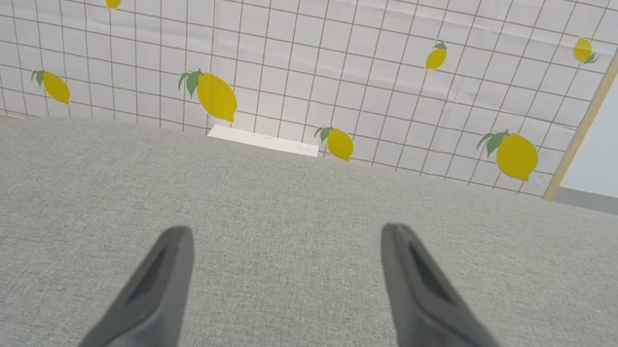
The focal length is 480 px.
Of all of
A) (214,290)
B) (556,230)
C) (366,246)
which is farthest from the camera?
(556,230)

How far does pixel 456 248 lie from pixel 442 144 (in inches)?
25.65

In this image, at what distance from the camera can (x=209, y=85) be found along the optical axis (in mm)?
936

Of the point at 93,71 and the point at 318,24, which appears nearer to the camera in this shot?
the point at 318,24

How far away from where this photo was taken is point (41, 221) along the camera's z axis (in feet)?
0.94

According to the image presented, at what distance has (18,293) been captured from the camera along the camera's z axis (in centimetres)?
23.2

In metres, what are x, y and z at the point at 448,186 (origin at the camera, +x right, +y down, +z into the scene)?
(0.124, 0.011, 0.438)

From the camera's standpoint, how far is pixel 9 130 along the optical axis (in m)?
0.41

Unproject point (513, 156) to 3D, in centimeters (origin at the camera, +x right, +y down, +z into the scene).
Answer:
(39.3, -3.2, 95.1)

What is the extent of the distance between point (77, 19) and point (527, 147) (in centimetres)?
89.4

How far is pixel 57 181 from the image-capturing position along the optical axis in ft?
1.09

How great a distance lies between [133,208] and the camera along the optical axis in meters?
0.31

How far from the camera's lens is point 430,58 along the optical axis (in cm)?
88.0

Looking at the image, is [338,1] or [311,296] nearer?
[311,296]

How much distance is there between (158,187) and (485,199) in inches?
10.86

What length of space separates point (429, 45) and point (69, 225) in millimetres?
732

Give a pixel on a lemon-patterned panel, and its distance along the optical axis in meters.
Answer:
(278, 0), 0.852 meters

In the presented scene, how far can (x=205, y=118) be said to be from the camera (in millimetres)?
972
